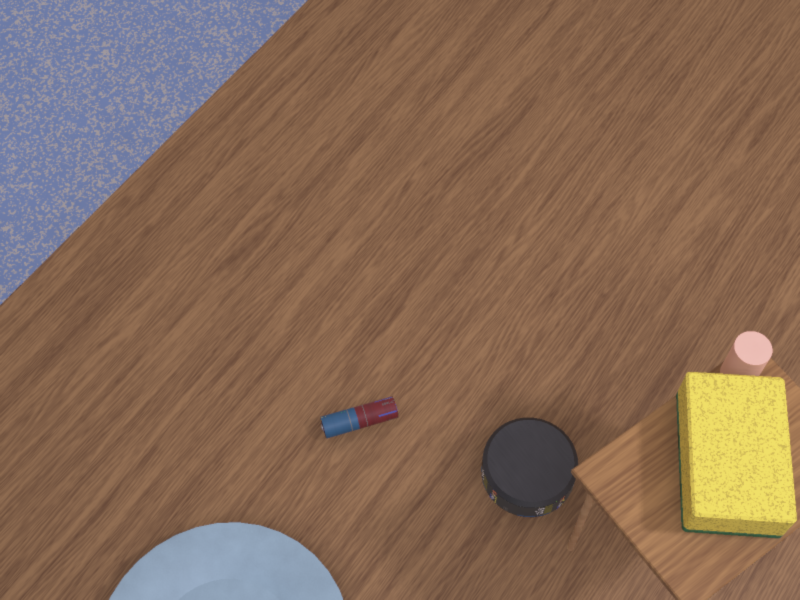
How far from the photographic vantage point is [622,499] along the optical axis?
83.3 centimetres

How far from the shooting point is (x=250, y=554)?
1.011 meters

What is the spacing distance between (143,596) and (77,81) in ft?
5.074

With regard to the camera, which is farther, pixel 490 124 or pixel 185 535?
pixel 490 124

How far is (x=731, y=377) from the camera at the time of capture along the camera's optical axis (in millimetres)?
835

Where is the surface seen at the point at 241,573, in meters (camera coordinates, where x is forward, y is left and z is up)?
(1.009, 0.138, -0.239)

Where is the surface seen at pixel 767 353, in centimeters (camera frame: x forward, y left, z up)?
(83.6, -26.6, -3.9)

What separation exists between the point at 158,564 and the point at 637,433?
43.4 cm

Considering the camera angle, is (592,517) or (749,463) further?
(592,517)

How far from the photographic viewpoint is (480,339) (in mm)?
1120

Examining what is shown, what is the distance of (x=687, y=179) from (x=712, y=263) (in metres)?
0.102

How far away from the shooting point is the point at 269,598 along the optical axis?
39.38 inches

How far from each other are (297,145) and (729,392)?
0.579 meters

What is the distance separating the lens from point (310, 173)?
1215 mm

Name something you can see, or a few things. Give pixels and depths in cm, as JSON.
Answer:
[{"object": "cylinder", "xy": [747, 355], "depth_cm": 83.6}, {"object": "sponge", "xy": [734, 455], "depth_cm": 80.7}]

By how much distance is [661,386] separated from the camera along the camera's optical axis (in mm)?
1094

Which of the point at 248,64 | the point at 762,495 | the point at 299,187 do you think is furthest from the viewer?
the point at 248,64

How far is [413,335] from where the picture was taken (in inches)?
44.21
